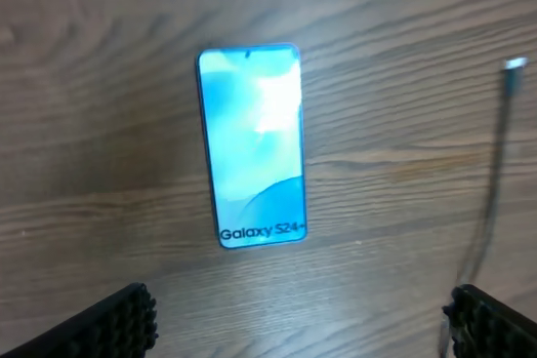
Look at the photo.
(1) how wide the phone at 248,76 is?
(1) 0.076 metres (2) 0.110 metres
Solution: 1
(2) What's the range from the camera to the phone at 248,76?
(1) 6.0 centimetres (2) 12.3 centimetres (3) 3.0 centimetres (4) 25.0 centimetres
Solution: 4
